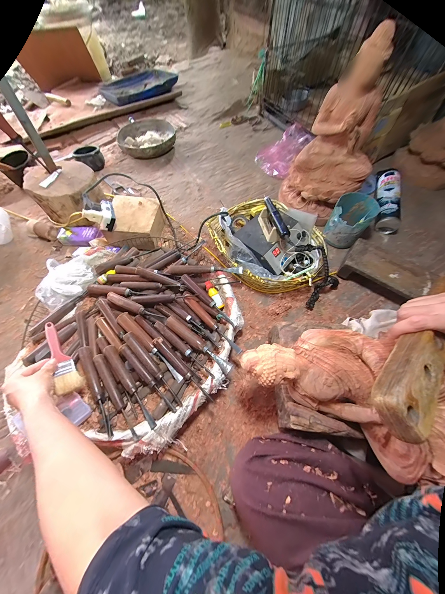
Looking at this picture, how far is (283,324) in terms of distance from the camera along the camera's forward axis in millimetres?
443

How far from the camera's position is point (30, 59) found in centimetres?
100.6

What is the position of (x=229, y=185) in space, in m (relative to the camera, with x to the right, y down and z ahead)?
(0.028, -0.425, 0.780)

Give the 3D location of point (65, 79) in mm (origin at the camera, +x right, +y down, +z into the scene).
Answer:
(-842, -1171, 1099)

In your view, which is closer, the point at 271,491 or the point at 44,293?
the point at 271,491

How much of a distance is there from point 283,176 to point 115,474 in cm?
91.1

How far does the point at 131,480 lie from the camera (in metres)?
0.398

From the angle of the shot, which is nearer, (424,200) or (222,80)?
(424,200)

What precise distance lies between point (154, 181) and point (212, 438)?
85.1 centimetres

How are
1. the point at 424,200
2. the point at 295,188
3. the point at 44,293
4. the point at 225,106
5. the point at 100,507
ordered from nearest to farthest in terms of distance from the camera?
the point at 100,507
the point at 44,293
the point at 295,188
the point at 424,200
the point at 225,106

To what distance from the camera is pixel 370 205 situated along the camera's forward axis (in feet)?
1.931

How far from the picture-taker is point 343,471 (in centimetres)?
31.0

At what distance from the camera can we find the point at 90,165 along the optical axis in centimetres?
78.2

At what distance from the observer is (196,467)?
15.90 inches

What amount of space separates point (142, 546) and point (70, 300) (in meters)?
0.504

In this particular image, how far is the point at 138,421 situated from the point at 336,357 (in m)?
0.384

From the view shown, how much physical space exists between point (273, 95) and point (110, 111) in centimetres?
76.8

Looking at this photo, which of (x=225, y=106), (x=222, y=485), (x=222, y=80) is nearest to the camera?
(x=222, y=485)

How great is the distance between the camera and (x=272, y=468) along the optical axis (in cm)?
32.8

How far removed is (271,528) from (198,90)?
5.290ft

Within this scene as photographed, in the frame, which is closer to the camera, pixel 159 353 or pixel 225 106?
pixel 159 353

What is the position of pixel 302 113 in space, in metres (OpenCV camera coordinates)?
(0.302, -0.694, 0.775)

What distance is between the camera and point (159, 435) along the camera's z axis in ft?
1.253
